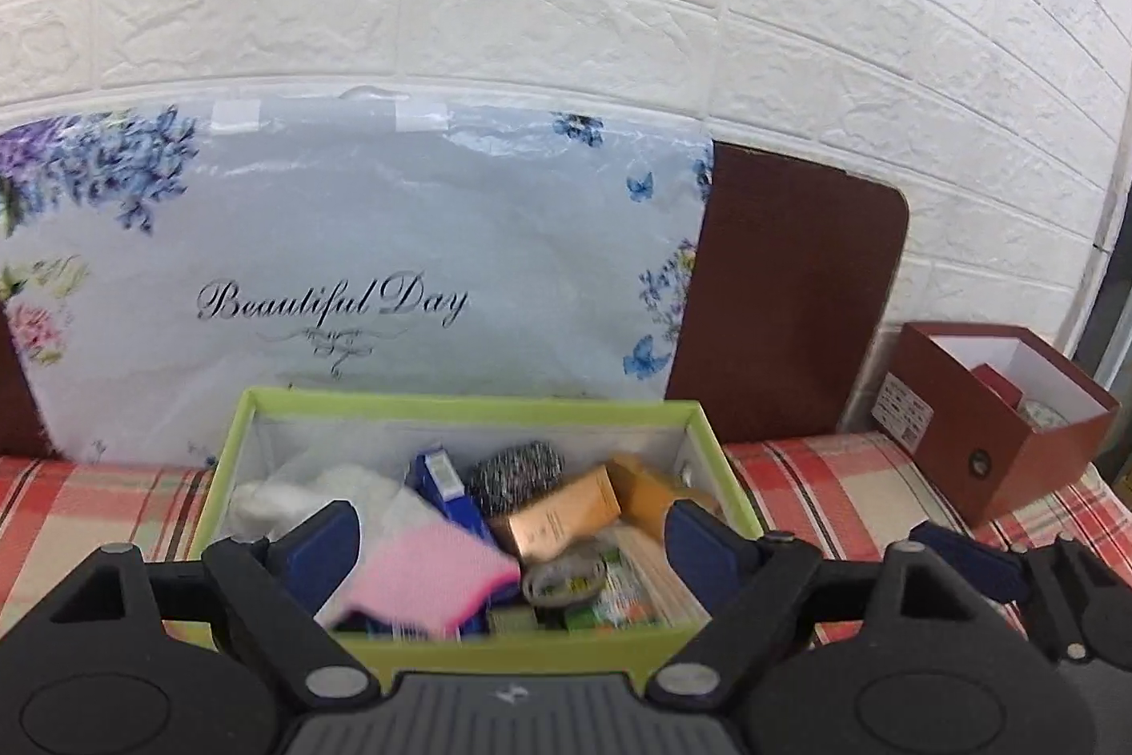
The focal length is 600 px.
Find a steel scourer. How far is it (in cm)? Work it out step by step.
Pixel: (516, 467)
Edges: (473, 499), (559, 455)
Size in the image = sqrt((559 - 473)^2 + (499 - 455)^2) = 97 px
True size ≈ 5.8 cm
Distance = focal length * true size / size in the image = 600 * 5.8 / 97 = 35.9 cm
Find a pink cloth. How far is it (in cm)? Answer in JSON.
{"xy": [432, 571], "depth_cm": 26.4}
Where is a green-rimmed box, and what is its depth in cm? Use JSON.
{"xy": [472, 405], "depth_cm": 34.2}
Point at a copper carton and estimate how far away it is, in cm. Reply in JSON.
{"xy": [564, 523], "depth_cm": 31.4}
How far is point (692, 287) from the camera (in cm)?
40.0
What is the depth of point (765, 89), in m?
0.354
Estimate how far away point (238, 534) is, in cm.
26.6
